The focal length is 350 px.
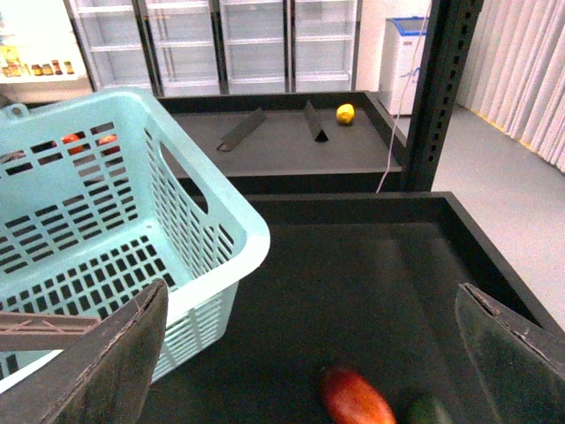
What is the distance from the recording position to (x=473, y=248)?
0.66 m

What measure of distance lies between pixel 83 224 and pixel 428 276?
0.59m

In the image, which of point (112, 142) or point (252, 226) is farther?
point (112, 142)

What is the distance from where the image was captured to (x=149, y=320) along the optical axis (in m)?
0.09

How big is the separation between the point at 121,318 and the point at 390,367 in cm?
50.2

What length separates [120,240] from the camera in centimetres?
48.2

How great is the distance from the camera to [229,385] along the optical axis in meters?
0.48

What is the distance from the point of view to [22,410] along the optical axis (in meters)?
0.06

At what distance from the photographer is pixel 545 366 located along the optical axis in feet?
0.23

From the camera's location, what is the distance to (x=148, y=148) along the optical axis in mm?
408

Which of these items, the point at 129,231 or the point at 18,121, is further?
the point at 129,231

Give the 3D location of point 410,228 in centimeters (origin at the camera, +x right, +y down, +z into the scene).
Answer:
(29.0, 2.7, 80.0)

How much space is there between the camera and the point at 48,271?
451mm

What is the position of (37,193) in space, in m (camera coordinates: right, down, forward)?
(-0.275, -0.026, 0.391)

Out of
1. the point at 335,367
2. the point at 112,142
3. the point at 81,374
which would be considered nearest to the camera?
the point at 81,374

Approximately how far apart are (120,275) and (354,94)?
4.204 feet

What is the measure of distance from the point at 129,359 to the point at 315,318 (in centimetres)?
53.3

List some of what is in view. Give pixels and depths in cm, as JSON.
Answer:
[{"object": "dark table", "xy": [371, 266], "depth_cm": 69.6}, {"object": "small yellow fruit", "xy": [344, 114], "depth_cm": 130.5}]
